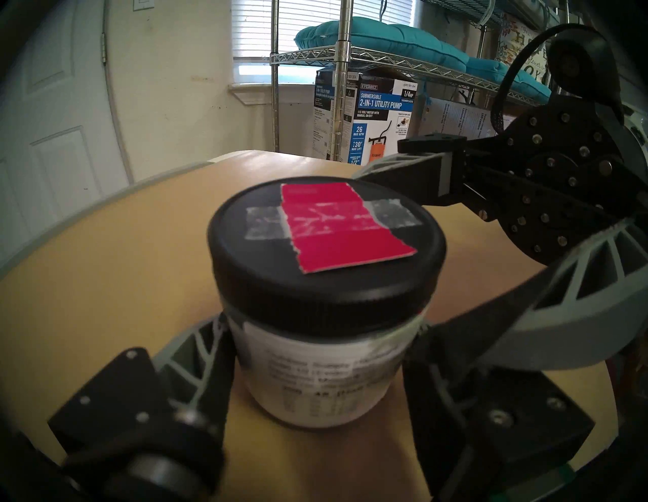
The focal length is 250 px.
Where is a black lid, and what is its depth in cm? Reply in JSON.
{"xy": [259, 277], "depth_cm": 5.6}
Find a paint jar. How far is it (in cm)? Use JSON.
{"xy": [322, 340], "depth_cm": 6.0}
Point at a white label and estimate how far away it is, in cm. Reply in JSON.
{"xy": [309, 384], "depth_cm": 7.1}
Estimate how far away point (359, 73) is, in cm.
54.5
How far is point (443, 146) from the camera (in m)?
0.130
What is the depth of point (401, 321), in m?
0.064
